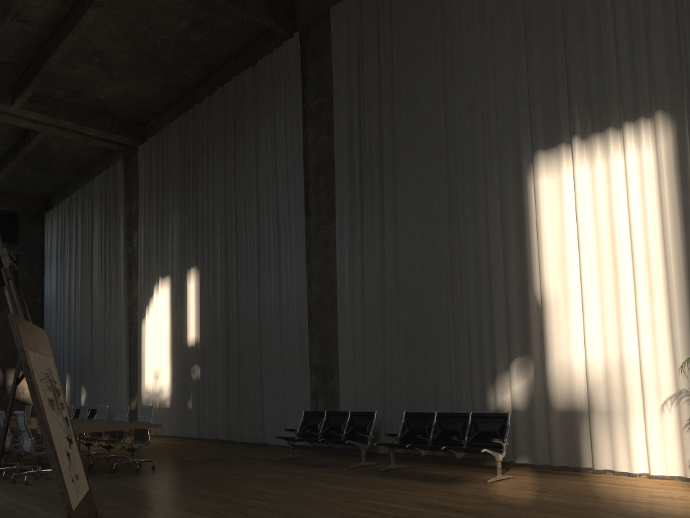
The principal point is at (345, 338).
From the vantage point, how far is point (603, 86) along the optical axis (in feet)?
25.2

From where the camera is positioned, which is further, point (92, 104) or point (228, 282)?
point (92, 104)

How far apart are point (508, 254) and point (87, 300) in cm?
1632

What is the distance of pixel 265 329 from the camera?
42.3ft

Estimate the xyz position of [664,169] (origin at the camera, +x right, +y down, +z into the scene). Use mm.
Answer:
(3823, -2029, 7096)

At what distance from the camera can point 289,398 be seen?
40.0ft

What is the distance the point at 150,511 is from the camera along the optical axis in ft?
20.1

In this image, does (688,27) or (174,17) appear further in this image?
(174,17)

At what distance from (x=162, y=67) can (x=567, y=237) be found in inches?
456

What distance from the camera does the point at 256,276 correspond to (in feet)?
42.9

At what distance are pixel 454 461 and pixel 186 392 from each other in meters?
9.24

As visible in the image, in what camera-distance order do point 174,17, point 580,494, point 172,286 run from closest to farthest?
point 580,494 < point 174,17 < point 172,286

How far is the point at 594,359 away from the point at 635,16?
432cm

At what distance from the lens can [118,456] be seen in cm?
1026

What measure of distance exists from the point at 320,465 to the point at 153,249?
10.2m

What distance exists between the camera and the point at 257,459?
34.4 feet

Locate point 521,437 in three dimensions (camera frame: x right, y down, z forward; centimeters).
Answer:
(249, 138, 834)

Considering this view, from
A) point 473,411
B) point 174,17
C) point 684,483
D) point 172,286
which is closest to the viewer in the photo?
point 684,483

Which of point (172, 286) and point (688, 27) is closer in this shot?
point (688, 27)

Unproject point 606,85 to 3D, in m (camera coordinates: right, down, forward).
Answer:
(3.37, -3.27, 7.63)

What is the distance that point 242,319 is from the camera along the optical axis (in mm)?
13518

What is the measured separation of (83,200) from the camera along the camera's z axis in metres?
21.1

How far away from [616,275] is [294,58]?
8.42 m
